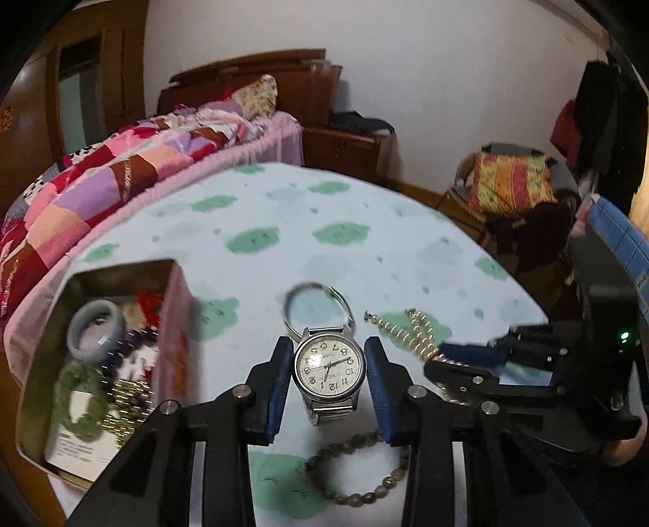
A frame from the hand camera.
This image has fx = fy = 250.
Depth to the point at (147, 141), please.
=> The point at (147, 141) appears at a camera distance of 32.5 inches.
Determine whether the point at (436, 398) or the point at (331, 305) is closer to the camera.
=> The nearer to the camera, of the point at (436, 398) and the point at (331, 305), is the point at (436, 398).
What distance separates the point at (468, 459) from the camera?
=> The point at (468, 459) is at a depth of 2.2 inches.
